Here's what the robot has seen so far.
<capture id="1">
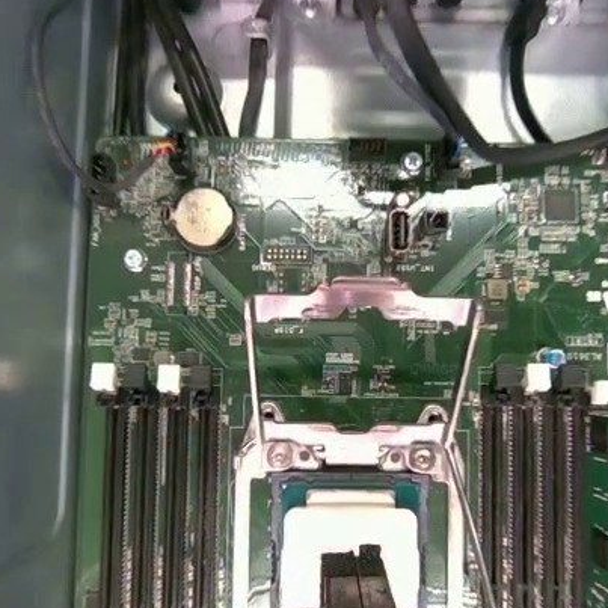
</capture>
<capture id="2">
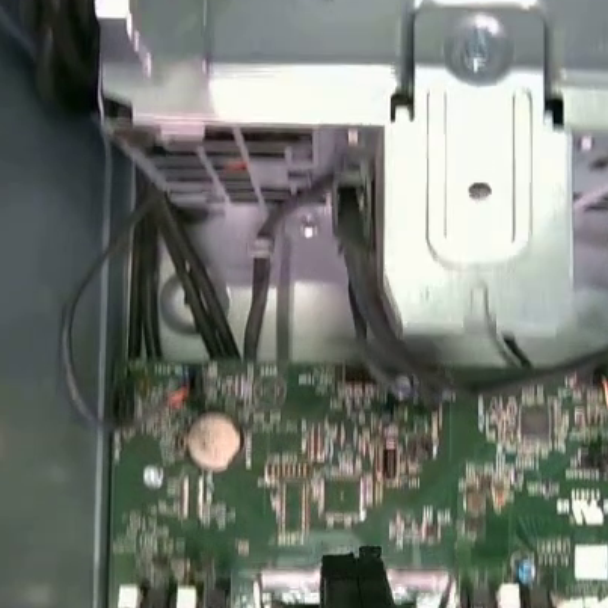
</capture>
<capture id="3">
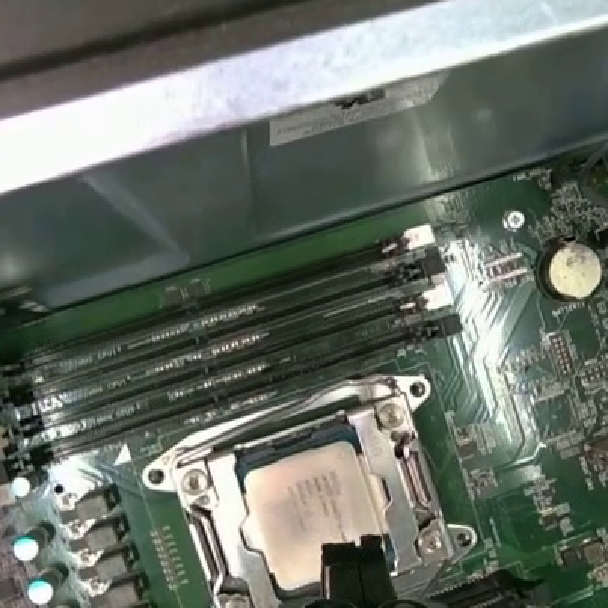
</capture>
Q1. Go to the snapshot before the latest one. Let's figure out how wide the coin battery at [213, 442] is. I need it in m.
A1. The coin battery at [213, 442]: about 0.021 m.

